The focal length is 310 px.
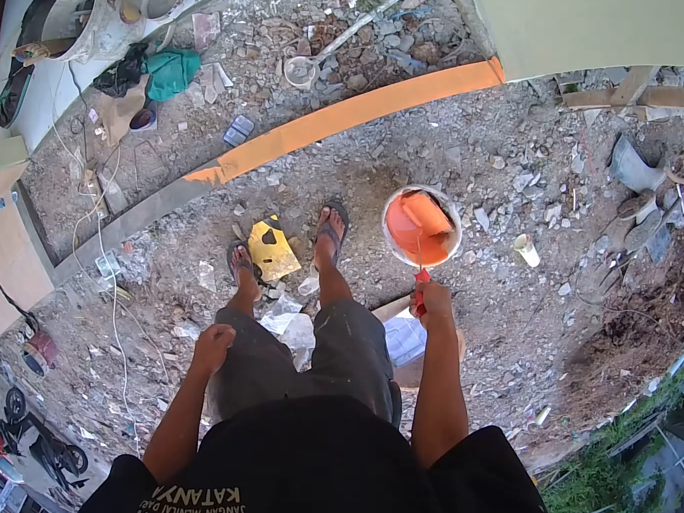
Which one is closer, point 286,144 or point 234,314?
point 234,314

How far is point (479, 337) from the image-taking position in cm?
136.2

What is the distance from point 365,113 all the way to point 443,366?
931 mm

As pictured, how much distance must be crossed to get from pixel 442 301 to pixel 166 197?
1155 millimetres

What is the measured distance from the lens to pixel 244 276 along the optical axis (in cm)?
115.5

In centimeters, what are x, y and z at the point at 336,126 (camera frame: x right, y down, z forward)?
(-1.8, -49.1, 108.7)

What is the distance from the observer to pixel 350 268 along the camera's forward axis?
50.01 inches

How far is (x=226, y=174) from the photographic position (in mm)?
1102

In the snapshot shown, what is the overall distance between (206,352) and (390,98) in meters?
1.03

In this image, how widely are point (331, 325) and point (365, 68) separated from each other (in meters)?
0.96

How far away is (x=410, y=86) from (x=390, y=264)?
720 mm

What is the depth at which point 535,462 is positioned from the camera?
240.6 cm

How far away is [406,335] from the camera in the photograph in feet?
4.33

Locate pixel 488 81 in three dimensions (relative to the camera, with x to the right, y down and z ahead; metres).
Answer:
(0.589, -0.697, 0.977)

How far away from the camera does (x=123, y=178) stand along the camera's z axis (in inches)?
45.27

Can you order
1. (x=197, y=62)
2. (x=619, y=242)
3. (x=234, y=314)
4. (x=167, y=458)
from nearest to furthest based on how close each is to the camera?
(x=167, y=458), (x=234, y=314), (x=197, y=62), (x=619, y=242)

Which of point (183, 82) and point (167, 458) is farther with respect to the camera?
point (183, 82)

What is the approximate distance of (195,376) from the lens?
18.84 inches

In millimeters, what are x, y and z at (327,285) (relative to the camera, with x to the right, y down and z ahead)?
(-45, 92, 965)

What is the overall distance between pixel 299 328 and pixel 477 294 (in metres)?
0.81

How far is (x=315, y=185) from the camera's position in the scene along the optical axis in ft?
3.85

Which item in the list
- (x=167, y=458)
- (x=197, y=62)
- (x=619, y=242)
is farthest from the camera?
(x=619, y=242)
